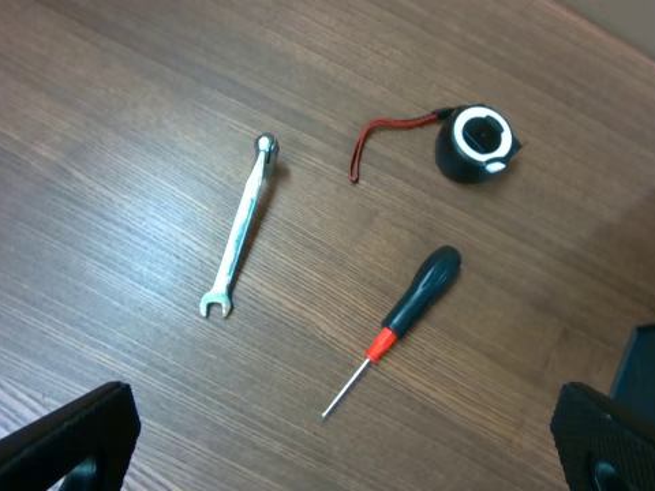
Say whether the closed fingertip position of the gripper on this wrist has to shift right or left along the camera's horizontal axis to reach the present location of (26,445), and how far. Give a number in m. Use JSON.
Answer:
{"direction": "left", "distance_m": 0.049}

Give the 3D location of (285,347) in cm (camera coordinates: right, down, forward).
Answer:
(-2.7, 6.8, 29.7)

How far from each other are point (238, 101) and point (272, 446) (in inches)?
9.79

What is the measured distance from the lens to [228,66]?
1.154 ft

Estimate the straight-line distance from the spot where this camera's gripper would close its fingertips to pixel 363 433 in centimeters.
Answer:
21.3

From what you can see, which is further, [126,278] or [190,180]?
[190,180]

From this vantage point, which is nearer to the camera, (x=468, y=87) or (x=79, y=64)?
(x=79, y=64)

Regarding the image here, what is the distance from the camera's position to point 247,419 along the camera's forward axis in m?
0.283

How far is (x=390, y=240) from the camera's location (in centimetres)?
32.5

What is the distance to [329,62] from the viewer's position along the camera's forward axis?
363mm

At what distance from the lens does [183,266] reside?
30.5 centimetres

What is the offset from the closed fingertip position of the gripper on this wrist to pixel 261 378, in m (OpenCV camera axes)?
(-0.046, 0.053, 0.195)

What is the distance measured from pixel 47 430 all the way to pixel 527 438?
0.307 meters

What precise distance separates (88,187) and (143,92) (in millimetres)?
84

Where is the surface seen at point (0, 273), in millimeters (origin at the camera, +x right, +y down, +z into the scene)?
(-210, 18, 293)

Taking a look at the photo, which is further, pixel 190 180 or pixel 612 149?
pixel 612 149

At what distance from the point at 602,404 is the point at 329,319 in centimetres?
23.4

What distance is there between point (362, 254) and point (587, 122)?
237mm

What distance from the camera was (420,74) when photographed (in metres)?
0.369

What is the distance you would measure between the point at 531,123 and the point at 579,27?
124mm

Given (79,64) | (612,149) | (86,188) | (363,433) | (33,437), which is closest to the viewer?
(33,437)

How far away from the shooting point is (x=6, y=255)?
29.6 centimetres

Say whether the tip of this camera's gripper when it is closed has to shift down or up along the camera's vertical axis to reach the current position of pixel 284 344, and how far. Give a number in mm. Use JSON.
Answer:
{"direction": "down", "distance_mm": 32}

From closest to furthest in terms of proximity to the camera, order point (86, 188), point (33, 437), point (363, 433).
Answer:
point (33, 437) → point (363, 433) → point (86, 188)

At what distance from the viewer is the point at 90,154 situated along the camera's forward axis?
12.61 inches

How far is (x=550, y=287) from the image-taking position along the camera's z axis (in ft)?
1.076

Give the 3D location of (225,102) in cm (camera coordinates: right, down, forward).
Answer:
(-7.7, -10.9, 34.3)
